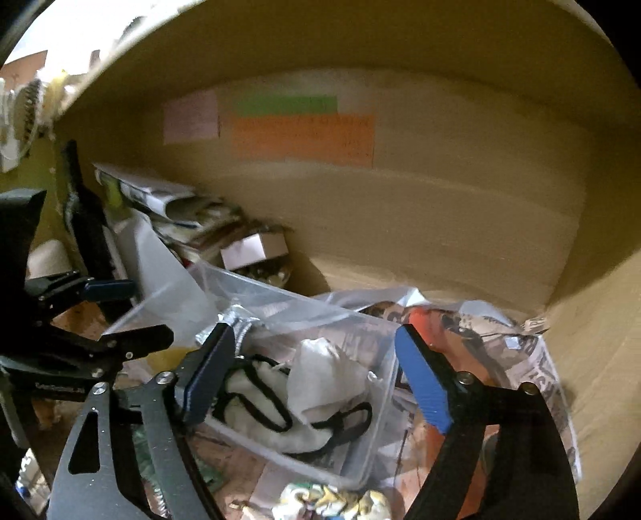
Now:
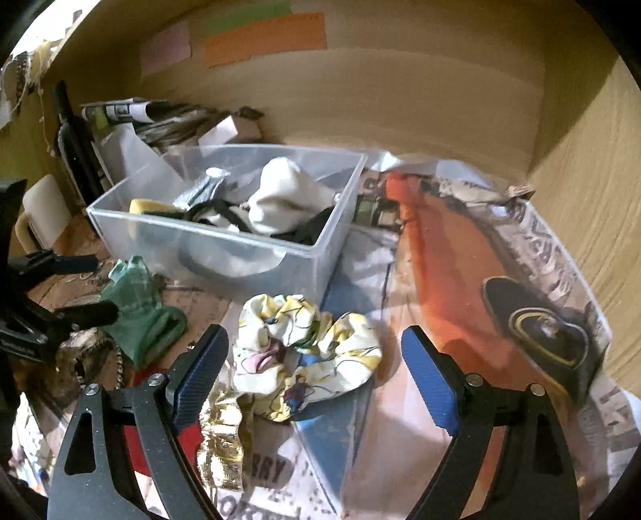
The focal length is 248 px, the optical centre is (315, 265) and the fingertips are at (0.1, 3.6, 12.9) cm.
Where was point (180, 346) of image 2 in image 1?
[221, 495]
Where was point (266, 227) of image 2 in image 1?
[305, 417]
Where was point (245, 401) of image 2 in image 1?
out of view
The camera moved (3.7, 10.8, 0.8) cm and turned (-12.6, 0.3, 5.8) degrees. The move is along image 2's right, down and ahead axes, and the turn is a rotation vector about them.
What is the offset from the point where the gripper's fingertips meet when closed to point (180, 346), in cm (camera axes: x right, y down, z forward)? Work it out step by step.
Match in image 1: (221, 495)
Lens distortion: too large to triangulate
Estimated depth: about 15.4 cm
Right of the camera: about -9.8 cm
Down from the camera: about 5.9 cm
Offset = (right, down, depth) - fingertips = (-9.8, 5.9, 15.4) - (0.1, 3.6, 12.9) = (-9.9, 2.3, 2.5) cm
Between the fingers? no
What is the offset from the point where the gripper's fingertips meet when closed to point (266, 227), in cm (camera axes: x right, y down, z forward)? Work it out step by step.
Match in image 1: (305, 417)
Lens distortion: too large to triangulate
Estimated depth: about 16.1 cm
Right of the camera = (x - centre x) * depth / focal length = (266 - 315) * 16.1 / 248 = -3.2 cm
Down from the camera = (y - centre y) * depth / focal length = (227 - 265) * 16.1 / 248 = -2.5 cm
Offset = (right, down, depth) - fingertips = (-3.2, -2.5, 16.1) - (0.1, 3.6, 12.9) = (-3.3, -6.1, 3.2) cm
Between the fingers? no
